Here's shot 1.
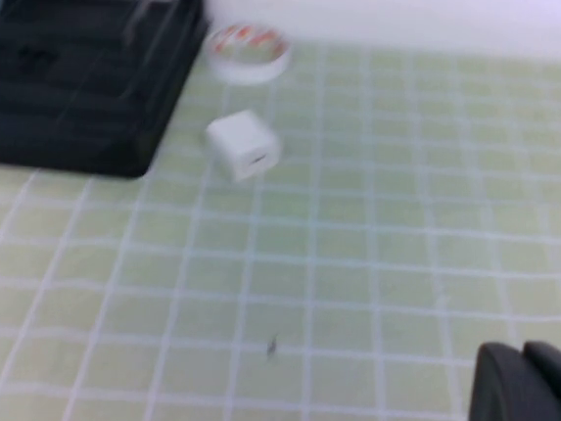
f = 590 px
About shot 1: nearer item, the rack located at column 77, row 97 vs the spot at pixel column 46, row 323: The spot at pixel column 46, row 323
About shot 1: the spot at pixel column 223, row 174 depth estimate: 540 millimeters
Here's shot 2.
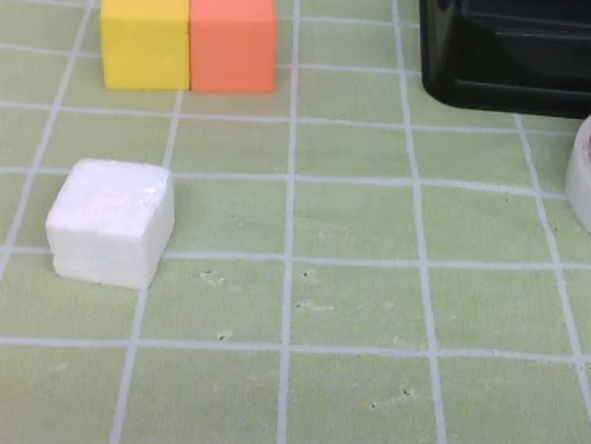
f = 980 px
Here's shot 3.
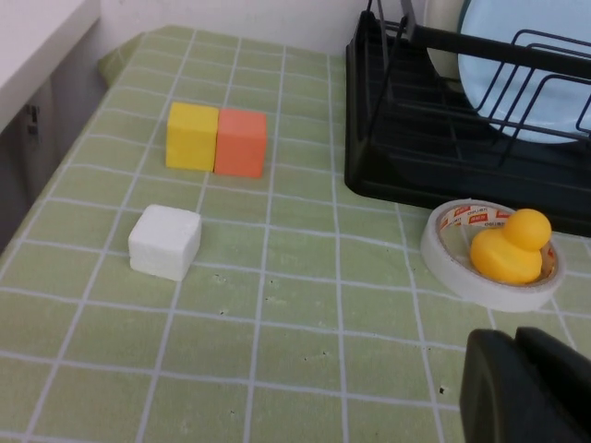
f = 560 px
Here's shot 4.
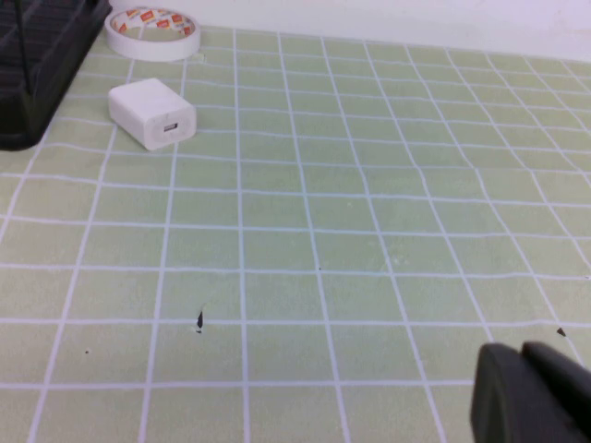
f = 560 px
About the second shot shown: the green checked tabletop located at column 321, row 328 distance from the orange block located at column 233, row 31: 141 millimeters
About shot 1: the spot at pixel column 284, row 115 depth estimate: 615 millimeters
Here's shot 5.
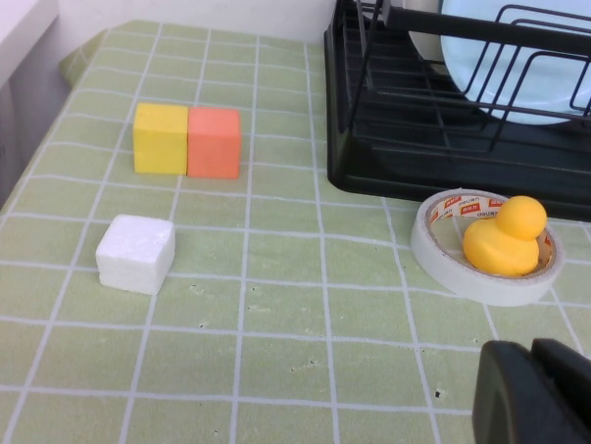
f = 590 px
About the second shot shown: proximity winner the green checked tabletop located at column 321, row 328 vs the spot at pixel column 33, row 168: The green checked tabletop located at column 321, row 328
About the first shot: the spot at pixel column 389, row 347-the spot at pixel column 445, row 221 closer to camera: The spot at pixel column 389, row 347
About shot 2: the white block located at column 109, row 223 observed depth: 324 millimeters
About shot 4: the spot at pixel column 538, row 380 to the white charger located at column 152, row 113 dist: 391 millimeters
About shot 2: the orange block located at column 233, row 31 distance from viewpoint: 402 millimeters
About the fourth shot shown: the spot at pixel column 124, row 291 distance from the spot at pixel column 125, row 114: 169 millimeters
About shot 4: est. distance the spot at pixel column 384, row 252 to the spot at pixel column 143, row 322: 173 millimeters
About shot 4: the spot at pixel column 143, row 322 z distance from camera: 323 millimeters
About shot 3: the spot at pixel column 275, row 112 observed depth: 508 millimeters
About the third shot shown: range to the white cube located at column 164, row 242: 319 millimeters
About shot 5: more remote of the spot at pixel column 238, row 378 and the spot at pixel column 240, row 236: The spot at pixel column 240, row 236
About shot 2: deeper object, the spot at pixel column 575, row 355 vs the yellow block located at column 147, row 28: The yellow block located at column 147, row 28
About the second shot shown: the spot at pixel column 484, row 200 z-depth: 377 millimeters
